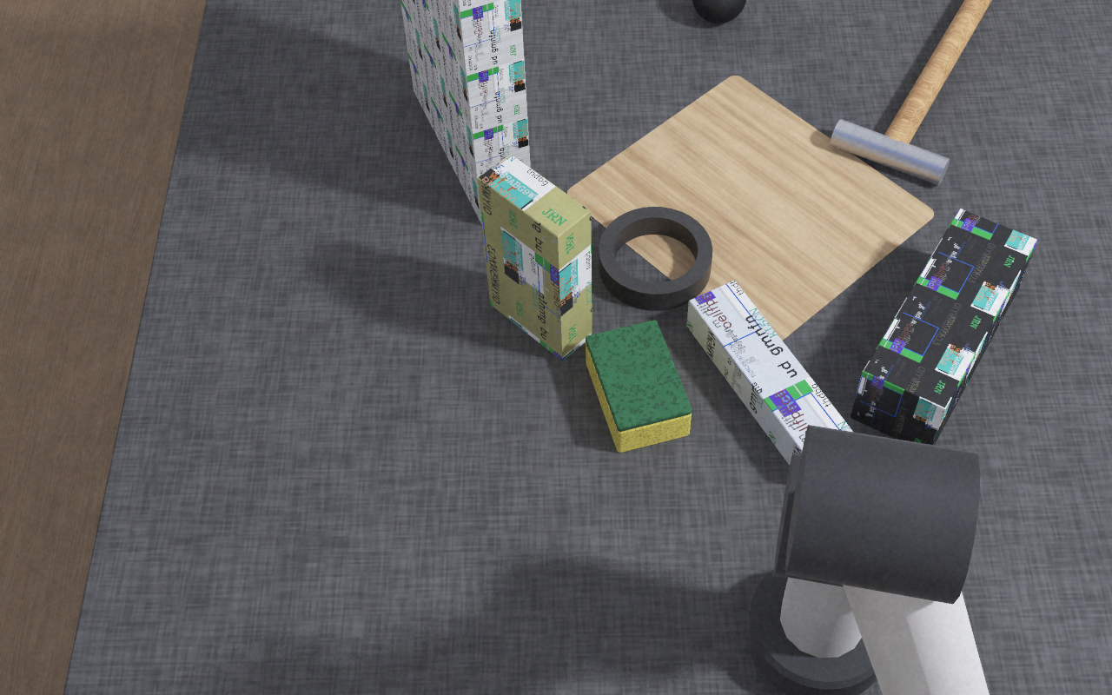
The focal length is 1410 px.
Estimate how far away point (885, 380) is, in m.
1.130
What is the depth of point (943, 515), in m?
0.715
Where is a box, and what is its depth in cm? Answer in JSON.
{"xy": [943, 329], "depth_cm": 115.7}
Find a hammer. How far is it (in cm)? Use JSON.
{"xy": [915, 108], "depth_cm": 136.6}
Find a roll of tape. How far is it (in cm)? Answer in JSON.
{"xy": [661, 226], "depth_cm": 130.4}
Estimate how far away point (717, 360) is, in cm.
121.8
